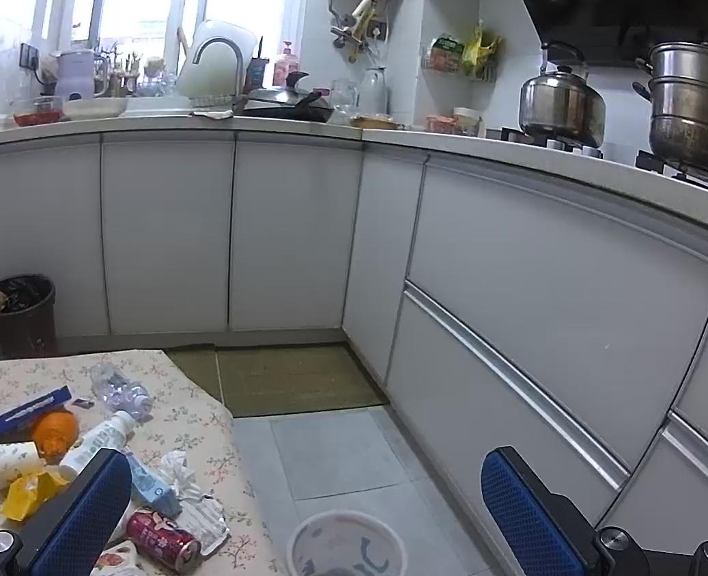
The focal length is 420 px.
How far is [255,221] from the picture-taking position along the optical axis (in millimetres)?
1236

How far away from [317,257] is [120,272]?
2.038ft

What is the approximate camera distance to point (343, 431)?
42.14 inches

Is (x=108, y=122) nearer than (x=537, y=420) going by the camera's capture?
No

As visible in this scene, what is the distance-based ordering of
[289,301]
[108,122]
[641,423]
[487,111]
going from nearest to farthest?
[641,423] < [108,122] < [289,301] < [487,111]

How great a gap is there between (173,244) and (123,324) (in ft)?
1.016

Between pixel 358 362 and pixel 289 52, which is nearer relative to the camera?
pixel 358 362

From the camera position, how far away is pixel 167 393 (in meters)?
0.704

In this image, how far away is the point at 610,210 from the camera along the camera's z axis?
1.626ft

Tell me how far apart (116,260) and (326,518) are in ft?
3.146

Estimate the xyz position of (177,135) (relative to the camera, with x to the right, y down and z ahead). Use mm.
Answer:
(-481, -441, 1060)

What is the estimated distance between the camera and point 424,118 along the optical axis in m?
1.540

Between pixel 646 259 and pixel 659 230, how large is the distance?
0.136 feet

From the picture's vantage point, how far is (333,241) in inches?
53.10

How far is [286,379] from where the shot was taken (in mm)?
1261

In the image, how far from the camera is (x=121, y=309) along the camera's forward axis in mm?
1166

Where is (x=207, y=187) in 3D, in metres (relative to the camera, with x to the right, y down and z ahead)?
(-0.415, -0.298, 1.146)
